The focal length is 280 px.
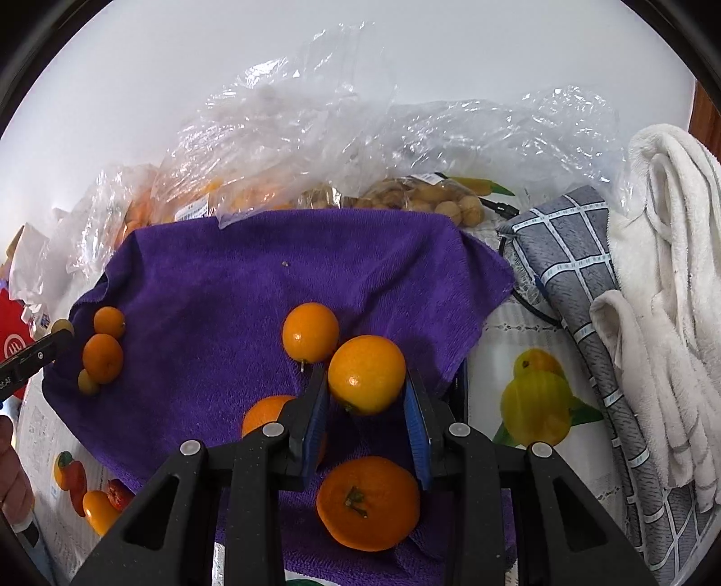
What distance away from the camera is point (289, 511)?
105 mm

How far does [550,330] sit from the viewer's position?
0.522ft

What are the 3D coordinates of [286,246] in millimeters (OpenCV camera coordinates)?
(-60, -46, 200)

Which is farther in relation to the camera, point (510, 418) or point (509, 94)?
point (509, 94)

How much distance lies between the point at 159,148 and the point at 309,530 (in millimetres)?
421

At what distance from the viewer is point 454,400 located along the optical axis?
115 mm

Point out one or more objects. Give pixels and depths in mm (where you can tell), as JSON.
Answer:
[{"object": "grey checked cloth", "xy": [576, 280], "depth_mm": 137}, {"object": "white towel", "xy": [666, 270]}, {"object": "bright orange", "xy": [366, 373], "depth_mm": 104}]

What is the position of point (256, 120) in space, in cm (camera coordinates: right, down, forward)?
(-10.3, -17.6, 20.5)

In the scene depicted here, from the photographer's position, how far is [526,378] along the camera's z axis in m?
0.141

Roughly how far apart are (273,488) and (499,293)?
0.169 meters

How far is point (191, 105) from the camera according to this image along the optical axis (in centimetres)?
20.5

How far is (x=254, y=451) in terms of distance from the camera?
0.066m

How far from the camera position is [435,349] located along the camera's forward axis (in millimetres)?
132

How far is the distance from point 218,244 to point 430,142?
0.182m

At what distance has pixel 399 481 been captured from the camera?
86 mm

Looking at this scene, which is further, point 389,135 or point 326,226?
point 326,226

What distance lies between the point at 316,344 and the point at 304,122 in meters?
0.189

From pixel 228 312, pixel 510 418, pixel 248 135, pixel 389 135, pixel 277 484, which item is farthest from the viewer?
pixel 248 135
